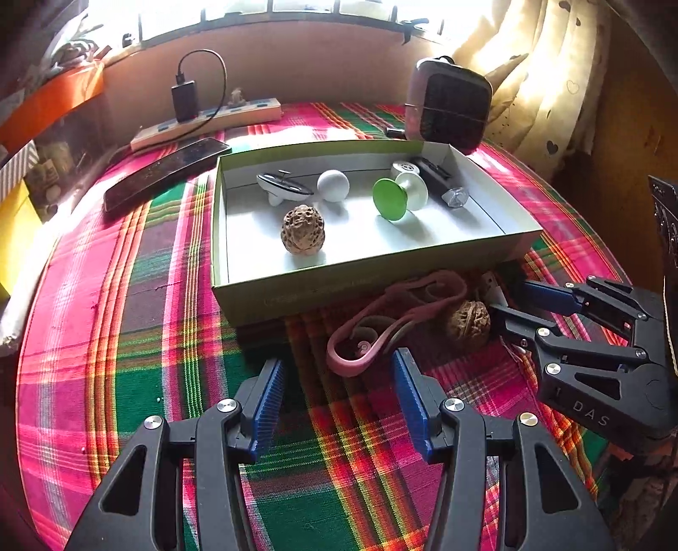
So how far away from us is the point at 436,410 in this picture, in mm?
74

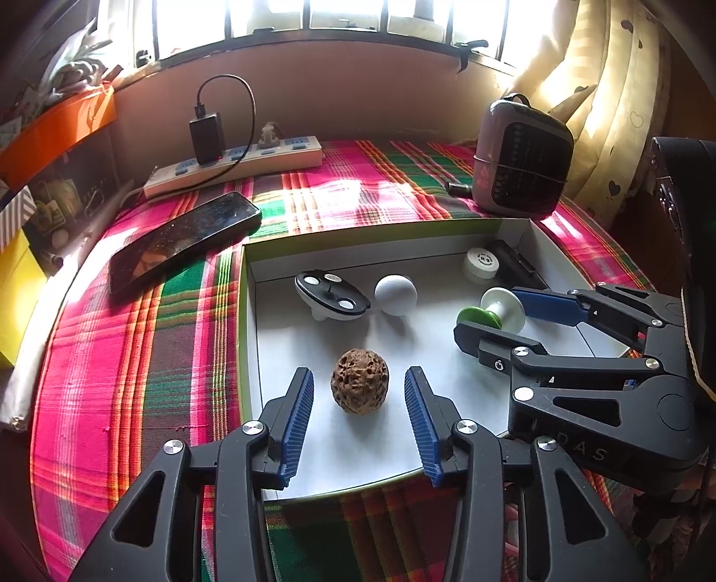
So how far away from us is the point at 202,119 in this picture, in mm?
251

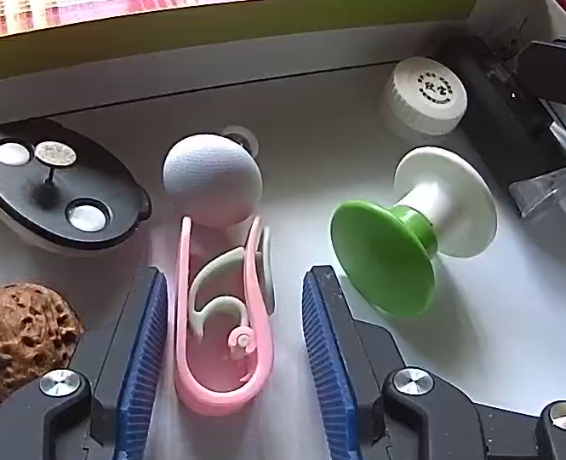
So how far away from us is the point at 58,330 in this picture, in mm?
99

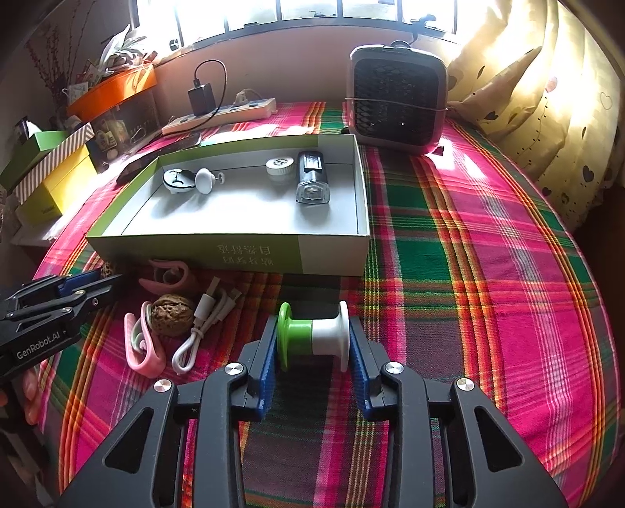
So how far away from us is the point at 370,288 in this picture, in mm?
143

